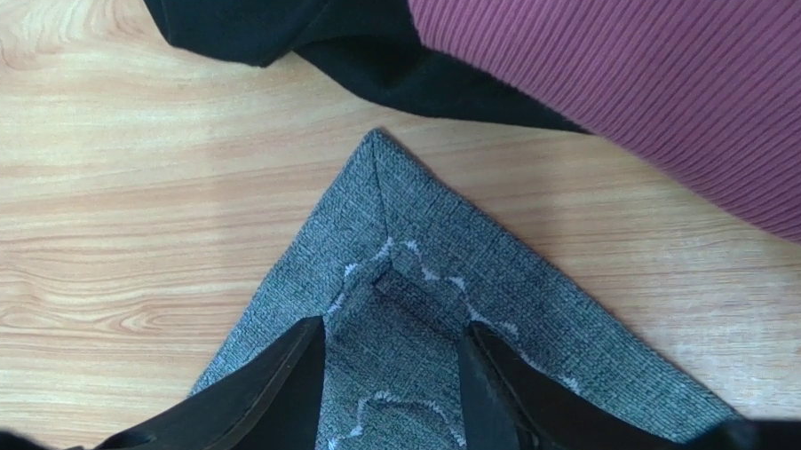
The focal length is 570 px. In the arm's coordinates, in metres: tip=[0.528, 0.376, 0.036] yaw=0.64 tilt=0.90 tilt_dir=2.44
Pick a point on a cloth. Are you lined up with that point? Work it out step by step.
Cloth: at (400, 264)
Where the gripper would land if lowered vertically: (397, 332)
Error right in the picture: about 0.002 m
Error up in the picture: about 0.019 m
Picture right, in the arm's axes = (cos(yaw), sin(yaw)) = (cos(0.64), sin(0.64)) = (0.802, 0.597)
Picture up, in the arm's axes = (-sin(yaw), cos(yaw)) = (-0.597, 0.802)
Move = error right * picture right + error up * picture up = 0.002 * (0.802, 0.597) + 0.019 * (-0.597, 0.802) = (-0.010, 0.016) m
Goal = tip + move = (0.528, 0.376) + (-0.010, 0.016) = (0.518, 0.392) m
Distance to move = sqrt((-0.010)^2 + 0.016^2) = 0.019 m
Lined up (within 0.02 m)? 0.019 < 0.02, so yes
